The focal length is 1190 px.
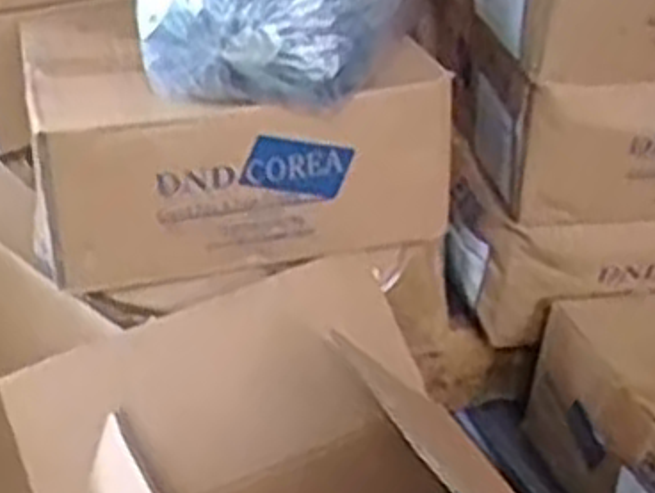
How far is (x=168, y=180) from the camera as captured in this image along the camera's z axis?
35.92 inches

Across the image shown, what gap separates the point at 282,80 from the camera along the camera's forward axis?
0.89m

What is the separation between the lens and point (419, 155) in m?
0.96

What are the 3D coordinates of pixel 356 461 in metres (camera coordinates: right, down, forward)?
(0.023, 0.170, 0.961)

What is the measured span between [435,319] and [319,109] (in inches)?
10.74

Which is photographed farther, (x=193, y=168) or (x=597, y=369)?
(x=597, y=369)

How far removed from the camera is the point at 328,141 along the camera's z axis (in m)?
0.93

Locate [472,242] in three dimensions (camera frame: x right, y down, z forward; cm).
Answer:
(13.2, -0.4, 110.2)

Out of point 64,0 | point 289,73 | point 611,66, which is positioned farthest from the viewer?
point 64,0

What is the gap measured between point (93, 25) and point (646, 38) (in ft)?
1.61

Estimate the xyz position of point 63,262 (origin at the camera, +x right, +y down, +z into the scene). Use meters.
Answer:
(-0.209, 0.013, 0.934)

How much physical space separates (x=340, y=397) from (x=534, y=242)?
250mm

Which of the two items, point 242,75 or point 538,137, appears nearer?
point 242,75

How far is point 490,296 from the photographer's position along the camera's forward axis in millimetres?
1112

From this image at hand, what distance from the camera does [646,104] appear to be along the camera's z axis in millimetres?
1004

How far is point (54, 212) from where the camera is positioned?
2.986ft

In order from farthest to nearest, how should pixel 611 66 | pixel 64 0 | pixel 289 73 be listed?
pixel 64 0
pixel 611 66
pixel 289 73

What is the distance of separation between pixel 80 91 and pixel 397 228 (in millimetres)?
284

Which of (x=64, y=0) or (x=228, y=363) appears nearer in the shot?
(x=228, y=363)

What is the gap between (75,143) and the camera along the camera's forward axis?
2.883 ft

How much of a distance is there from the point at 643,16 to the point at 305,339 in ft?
1.23

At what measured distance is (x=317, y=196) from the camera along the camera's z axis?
953 millimetres

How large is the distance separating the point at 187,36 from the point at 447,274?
14.25 inches
